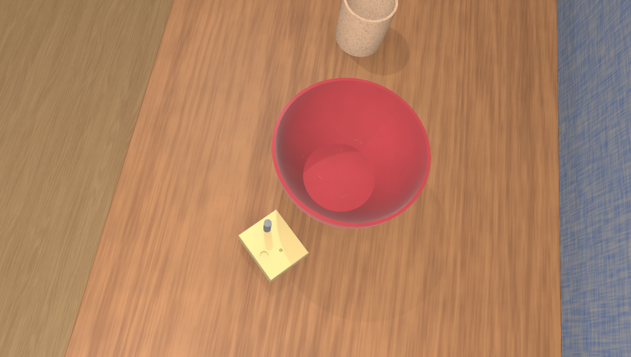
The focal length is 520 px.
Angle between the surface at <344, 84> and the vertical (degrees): 8 deg
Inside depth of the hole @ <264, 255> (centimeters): 0.3 centimeters
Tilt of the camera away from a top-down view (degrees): 21 deg
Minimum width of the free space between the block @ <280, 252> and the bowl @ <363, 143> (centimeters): 3.2 centimeters
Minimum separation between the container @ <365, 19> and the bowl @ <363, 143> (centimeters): 10.5 centimeters
